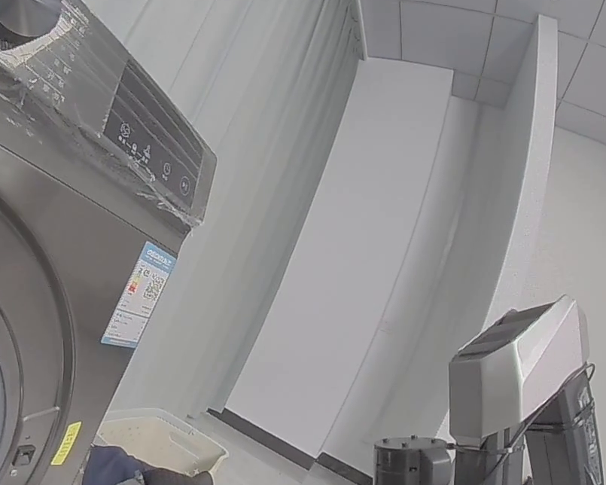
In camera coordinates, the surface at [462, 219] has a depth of 2.82 m.
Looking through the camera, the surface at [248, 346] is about 2.43 m away.
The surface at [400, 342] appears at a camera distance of 2.62 m.
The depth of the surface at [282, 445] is 2.34 m.
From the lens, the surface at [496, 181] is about 2.90 m away.
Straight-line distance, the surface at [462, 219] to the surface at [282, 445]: 1.91 m.
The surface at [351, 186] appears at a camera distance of 2.79 m.
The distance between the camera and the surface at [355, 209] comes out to 2.74 m.
